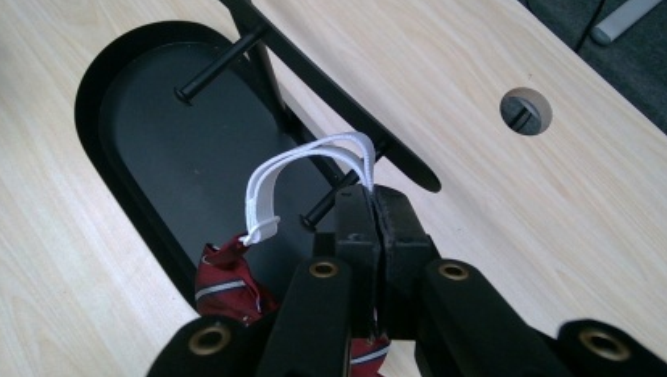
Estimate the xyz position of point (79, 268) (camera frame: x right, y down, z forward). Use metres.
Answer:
(-0.212, 0.067, 0.291)

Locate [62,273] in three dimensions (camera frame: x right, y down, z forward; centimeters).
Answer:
(-22.6, 7.1, 29.0)

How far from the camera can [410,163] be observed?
0.335 ft

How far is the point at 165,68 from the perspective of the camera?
33.2cm

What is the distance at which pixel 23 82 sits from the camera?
0.330 m

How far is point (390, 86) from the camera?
333 mm

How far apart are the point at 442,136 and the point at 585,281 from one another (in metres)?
0.171

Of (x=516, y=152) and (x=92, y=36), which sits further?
(x=92, y=36)

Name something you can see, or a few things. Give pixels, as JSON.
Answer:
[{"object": "rack peg", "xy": [334, 194]}]

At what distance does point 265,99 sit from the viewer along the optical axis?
0.320 meters

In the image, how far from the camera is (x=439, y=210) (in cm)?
30.6

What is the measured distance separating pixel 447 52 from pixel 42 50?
0.395 meters

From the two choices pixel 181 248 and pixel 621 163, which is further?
pixel 621 163

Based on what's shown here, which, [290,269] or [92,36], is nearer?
[290,269]

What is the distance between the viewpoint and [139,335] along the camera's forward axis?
0.917 ft

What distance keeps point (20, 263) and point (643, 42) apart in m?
1.572

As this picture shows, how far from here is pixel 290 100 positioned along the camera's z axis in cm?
32.9

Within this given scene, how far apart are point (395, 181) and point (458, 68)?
0.131 meters
